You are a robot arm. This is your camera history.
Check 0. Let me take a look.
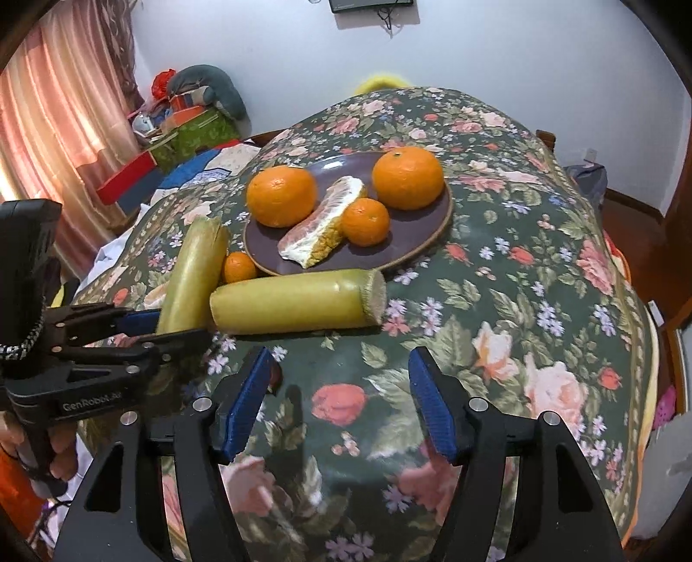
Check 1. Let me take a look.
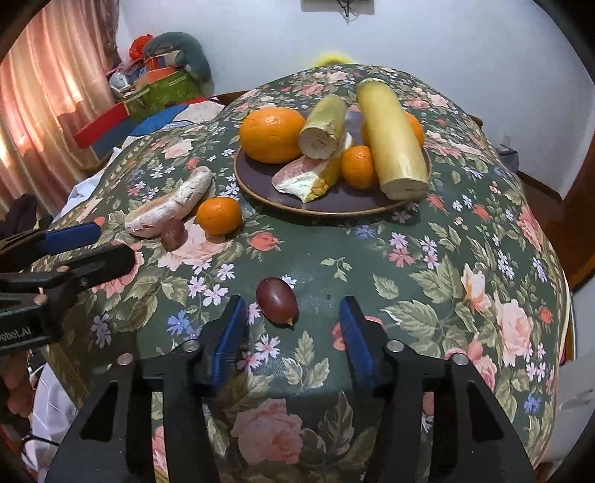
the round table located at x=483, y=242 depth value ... 5.5 inches
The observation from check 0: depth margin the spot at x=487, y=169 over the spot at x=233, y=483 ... 7.1 inches
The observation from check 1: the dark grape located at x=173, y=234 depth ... 6.3 inches
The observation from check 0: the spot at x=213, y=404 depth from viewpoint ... 2.8 inches
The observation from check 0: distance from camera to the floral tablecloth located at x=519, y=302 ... 6.0 inches
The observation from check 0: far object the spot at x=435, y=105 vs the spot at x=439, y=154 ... the spot at x=435, y=105
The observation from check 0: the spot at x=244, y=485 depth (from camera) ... 4.1 inches
